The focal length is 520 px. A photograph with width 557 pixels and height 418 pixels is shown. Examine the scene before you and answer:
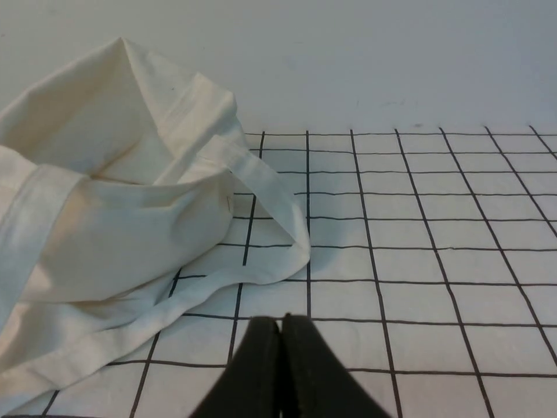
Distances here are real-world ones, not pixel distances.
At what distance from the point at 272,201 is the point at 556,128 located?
1.263ft

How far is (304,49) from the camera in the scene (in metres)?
0.548

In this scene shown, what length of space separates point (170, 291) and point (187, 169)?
86mm

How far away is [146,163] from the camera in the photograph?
45.2 centimetres

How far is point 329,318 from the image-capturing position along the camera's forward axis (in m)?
0.347

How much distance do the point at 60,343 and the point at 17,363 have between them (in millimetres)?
26

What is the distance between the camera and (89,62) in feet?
1.323

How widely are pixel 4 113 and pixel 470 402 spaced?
1.138ft

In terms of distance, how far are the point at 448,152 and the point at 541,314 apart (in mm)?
239

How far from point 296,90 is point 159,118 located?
188mm

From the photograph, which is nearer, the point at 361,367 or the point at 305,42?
the point at 361,367

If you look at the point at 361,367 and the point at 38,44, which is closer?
the point at 361,367

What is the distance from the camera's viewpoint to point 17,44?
1.784 feet

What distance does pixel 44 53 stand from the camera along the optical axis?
1.807ft

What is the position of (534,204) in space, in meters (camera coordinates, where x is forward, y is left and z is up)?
(0.471, -0.222, 0.004)

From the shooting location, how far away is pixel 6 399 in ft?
0.921

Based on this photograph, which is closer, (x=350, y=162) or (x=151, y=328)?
(x=151, y=328)

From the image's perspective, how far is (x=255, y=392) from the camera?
0.074m

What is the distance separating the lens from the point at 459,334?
338 mm

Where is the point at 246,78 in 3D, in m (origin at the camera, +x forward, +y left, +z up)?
(0.568, 0.035, 0.141)

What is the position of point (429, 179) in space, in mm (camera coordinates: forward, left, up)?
(508, -142, 28)
